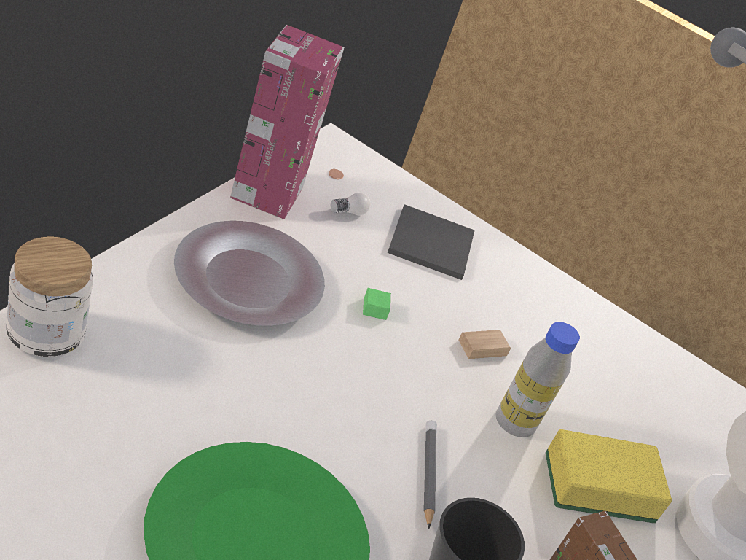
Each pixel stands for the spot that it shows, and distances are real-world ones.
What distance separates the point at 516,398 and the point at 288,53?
1.405 ft

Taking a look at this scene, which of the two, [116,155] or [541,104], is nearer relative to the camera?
[541,104]

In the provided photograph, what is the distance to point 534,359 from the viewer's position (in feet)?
3.371

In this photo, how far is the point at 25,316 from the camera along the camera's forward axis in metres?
0.950

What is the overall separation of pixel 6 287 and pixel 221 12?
4.394ft

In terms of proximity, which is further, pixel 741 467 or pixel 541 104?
pixel 541 104

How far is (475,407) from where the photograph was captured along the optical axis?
109.5 centimetres

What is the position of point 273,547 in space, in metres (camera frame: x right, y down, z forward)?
(-0.084, 0.226, 0.900)

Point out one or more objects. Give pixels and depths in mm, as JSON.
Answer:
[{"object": "bottle", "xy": [538, 381], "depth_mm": 1031}, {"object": "block", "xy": [484, 344], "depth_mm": 1149}]

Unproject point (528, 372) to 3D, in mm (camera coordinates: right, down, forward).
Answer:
(151, 90, 1035)

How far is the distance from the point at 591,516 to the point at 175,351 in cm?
42.1

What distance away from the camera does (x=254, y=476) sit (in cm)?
94.4

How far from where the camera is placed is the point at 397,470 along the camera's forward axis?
100.4 centimetres

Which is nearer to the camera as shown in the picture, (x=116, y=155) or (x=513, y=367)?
(x=513, y=367)

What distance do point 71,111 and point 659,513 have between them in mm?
1964

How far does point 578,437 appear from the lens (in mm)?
1050

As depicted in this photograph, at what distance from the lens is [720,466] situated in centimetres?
113.2

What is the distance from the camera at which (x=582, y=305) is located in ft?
4.173
